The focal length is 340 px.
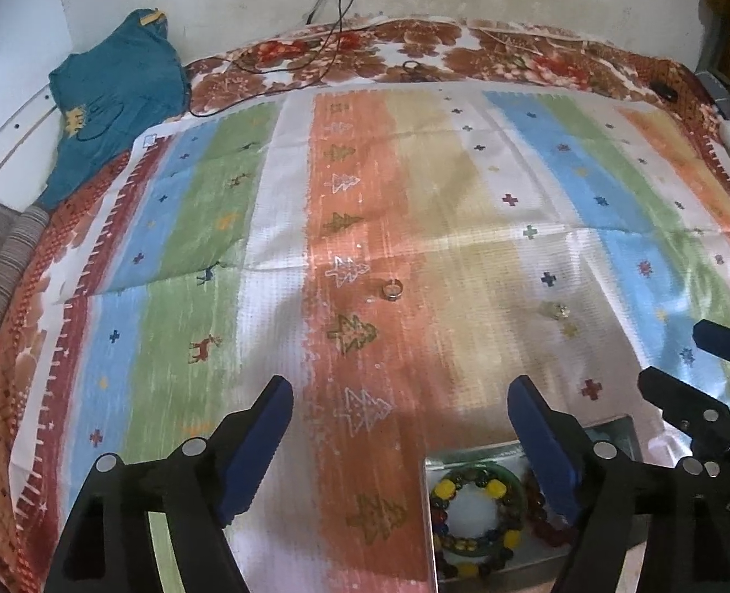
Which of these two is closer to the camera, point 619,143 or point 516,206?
point 516,206

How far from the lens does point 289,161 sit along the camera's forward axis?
16.64 inches

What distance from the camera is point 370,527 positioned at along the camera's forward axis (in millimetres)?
191

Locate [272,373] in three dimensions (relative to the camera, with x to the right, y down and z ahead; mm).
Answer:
(-76, 62, 263)

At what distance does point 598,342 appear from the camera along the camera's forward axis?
248 millimetres

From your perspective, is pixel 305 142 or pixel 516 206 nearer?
pixel 516 206

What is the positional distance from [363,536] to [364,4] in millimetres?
1025

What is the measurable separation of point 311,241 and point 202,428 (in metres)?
0.208

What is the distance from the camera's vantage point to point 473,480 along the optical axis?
0.656ft

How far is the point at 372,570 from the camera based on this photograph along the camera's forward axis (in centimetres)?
17.3

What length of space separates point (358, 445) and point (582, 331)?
0.216 m

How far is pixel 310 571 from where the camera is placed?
0.172 m

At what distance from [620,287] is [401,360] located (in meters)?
0.238

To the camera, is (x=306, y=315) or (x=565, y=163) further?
(x=565, y=163)

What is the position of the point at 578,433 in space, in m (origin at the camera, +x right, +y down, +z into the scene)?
(0.058, 0.039, 0.075)

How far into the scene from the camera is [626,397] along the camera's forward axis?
0.698ft

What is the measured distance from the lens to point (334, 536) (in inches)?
7.39

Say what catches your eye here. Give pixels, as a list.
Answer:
- teal garment [113, 97]
- silver ring [392, 289]
- shallow metal tin [452, 589]
